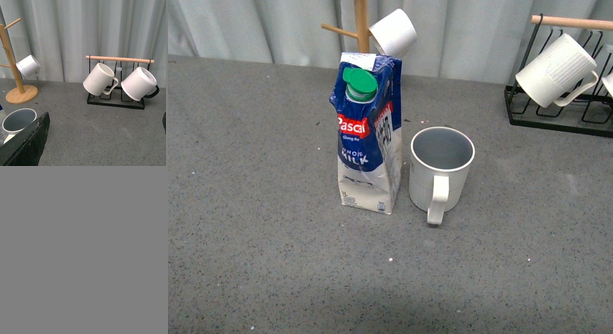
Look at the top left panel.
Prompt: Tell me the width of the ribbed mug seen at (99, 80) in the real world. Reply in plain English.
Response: About 10.6 cm across.

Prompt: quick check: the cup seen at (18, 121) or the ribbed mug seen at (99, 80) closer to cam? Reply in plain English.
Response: The cup is closer.

